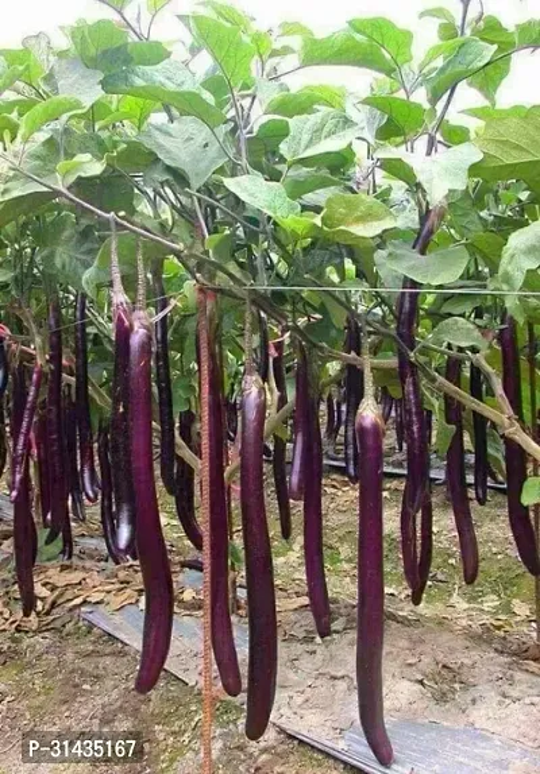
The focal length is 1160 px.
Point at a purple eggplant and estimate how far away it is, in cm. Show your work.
Position in the image: (149, 510)
Endpoints: (138, 310), (151, 688)
Apparent span = √((151 − 138)² + (688 − 310)²) = 378 px
Real span ≈ 36.2 cm
Depth = focal length × real span ÷ apparent span = 1160 × 36.2 ÷ 378 = 111.1 cm
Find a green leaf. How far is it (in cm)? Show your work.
Position in the image: (166, 89)
Endpoints: (111, 73), (223, 113)
Apparent span = √((223 − 111)² + (113 − 73)²) = 119 px
Real span ≈ 12.2 cm
Depth = focal length × real span ÷ apparent span = 1160 × 12.2 ÷ 119 = 118.9 cm
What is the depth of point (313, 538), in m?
1.30
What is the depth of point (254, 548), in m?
1.15
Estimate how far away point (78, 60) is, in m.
1.23
